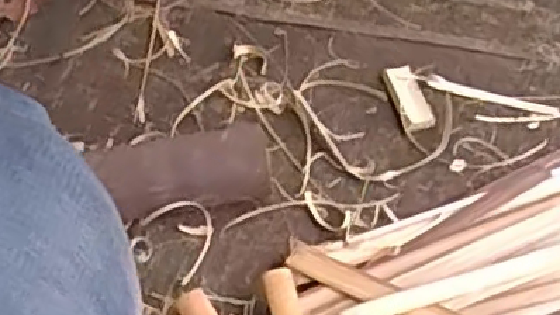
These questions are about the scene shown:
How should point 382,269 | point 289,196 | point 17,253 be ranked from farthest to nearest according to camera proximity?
point 289,196
point 382,269
point 17,253

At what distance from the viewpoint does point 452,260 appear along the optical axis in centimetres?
66.7

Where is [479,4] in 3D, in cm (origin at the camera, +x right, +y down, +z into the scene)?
(20.4, -15.7, 87.4)

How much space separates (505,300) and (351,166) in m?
0.18

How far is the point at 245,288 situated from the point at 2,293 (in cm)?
50.2

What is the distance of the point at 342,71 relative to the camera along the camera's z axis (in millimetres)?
816

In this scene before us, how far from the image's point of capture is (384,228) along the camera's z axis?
0.70 metres

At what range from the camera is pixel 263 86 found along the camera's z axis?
811mm

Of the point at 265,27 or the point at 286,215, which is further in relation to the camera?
the point at 265,27

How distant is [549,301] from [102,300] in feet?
1.63

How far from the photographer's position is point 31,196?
0.648 ft

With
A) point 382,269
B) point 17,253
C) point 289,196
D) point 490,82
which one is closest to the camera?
point 17,253

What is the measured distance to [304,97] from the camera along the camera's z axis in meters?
0.81

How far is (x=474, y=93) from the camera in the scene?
2.622ft

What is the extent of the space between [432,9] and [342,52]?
0.11 m

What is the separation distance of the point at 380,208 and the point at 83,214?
1.715 ft

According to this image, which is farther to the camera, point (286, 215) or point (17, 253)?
point (286, 215)

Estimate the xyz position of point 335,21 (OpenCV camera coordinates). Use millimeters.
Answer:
(57, -138, 870)

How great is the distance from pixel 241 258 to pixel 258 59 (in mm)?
225

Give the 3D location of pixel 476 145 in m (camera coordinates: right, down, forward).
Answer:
(0.176, -0.011, 0.760)

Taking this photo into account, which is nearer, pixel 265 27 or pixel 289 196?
pixel 289 196

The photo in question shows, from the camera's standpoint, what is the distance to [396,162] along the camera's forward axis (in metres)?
0.76

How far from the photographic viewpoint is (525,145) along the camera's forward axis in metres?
0.76
